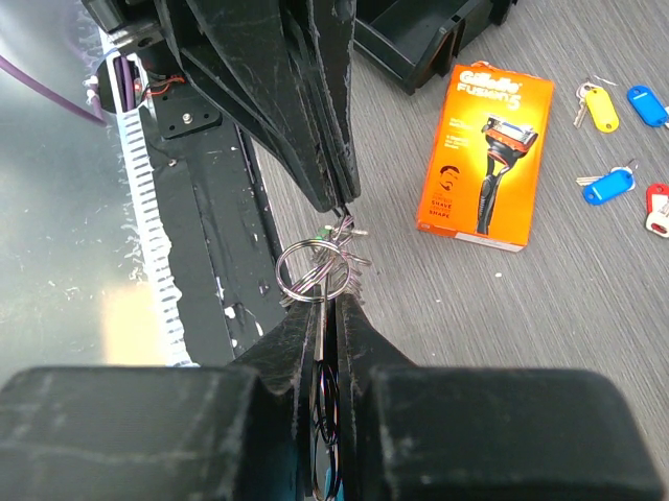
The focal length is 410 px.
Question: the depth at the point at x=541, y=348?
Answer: Maybe 36.3 cm.

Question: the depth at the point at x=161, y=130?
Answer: Maybe 44.9 cm.

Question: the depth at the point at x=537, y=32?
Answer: Maybe 44.0 cm.

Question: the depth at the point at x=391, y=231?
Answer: Maybe 40.3 cm.

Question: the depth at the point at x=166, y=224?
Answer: Maybe 42.5 cm.

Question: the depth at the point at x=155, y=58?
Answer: Maybe 42.9 cm.

